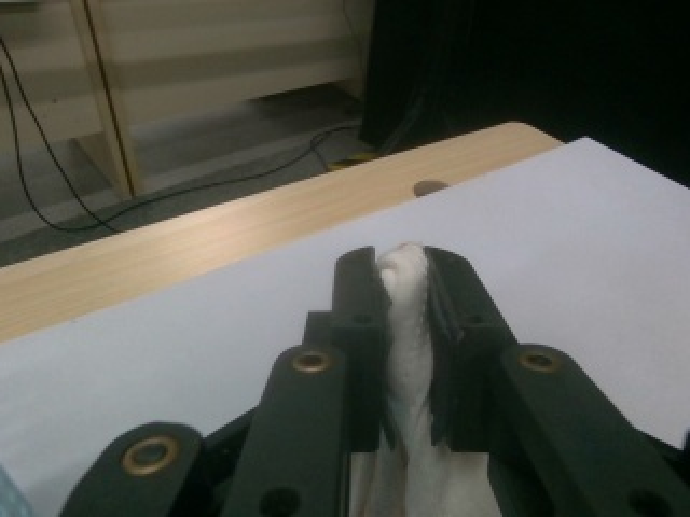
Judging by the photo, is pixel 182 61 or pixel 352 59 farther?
pixel 352 59

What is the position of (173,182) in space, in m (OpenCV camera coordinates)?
(-0.571, -0.255, 1.570)

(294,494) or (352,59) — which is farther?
(352,59)

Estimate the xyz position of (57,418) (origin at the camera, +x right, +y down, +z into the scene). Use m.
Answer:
(-0.156, 0.087, 0.255)

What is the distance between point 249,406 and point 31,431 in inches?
4.44

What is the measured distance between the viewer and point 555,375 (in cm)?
6.6

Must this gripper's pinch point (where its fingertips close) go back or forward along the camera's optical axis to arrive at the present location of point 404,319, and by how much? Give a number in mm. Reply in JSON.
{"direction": "back", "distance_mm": 22}

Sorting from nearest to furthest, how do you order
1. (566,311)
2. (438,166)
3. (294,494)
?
(294,494), (566,311), (438,166)

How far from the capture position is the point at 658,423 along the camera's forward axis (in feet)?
0.94

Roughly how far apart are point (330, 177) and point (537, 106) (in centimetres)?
94.6

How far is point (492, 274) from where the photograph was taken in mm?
379

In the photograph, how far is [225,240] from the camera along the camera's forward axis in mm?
410

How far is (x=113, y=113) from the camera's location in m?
1.30

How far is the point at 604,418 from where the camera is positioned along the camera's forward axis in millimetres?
57

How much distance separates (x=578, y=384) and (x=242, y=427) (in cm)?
4.8

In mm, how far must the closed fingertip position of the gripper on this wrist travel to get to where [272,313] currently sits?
222

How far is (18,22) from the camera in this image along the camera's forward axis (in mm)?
1048

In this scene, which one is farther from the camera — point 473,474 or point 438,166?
point 438,166

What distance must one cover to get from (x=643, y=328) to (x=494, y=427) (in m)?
0.34

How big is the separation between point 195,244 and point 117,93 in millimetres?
1108

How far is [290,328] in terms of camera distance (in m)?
0.32

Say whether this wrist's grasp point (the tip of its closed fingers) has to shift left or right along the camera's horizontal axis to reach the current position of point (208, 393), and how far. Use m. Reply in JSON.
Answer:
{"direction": "left", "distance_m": 0.092}

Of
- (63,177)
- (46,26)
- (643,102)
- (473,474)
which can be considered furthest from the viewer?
(63,177)

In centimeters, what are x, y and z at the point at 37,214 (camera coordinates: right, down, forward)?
(-88.9, -12.8, 136.4)

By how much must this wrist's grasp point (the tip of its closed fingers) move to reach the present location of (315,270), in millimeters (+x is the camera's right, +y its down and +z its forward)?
(-34, 2, 249)

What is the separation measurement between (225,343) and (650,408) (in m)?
0.28

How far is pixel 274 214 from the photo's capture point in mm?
445
